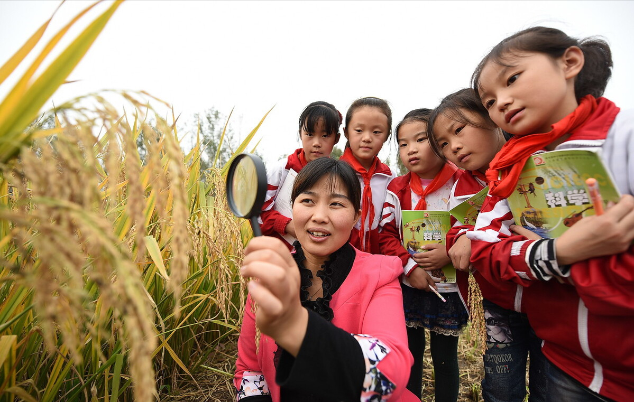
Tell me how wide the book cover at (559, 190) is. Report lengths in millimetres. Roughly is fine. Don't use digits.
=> one hundred fifty-nine millimetres
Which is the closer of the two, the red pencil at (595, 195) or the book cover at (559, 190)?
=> the red pencil
